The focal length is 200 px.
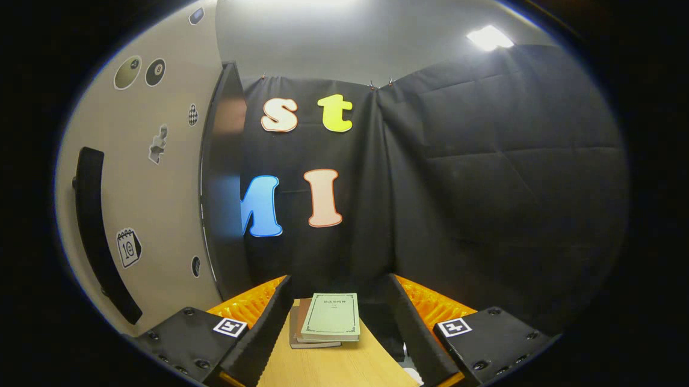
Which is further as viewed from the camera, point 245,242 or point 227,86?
point 245,242

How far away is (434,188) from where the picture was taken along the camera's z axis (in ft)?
2.536

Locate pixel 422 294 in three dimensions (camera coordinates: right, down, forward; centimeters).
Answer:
(5.1, 7.5, 10.3)

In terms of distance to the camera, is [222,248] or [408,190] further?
[408,190]

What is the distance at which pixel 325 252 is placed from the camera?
2.930 ft

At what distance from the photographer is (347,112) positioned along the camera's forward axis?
0.983 m

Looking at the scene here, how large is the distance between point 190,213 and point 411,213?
0.822m

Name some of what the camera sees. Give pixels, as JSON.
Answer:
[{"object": "tan table", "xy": [328, 378]}]

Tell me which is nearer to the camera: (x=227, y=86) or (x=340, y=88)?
(x=227, y=86)

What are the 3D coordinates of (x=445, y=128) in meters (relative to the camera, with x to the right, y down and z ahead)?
(0.435, -0.318, 0.709)

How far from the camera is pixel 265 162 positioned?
0.839 meters

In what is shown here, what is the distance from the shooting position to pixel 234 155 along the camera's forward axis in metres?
0.552

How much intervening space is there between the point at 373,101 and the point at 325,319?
1206 millimetres

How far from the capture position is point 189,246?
0.239 meters

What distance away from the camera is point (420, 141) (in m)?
0.809

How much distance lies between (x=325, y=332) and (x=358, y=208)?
65.7 cm

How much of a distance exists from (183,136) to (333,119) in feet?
2.740

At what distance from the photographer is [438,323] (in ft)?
0.201
